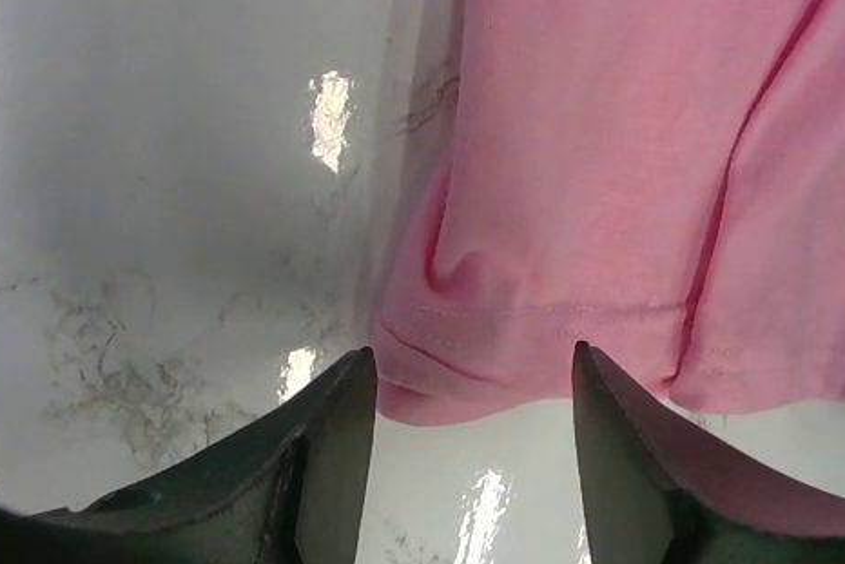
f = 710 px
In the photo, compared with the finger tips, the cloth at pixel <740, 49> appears higher.
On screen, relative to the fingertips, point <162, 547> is lower.
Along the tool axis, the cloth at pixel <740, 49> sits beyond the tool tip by 8.0 cm.
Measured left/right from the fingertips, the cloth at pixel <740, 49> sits 6.9 cm right.
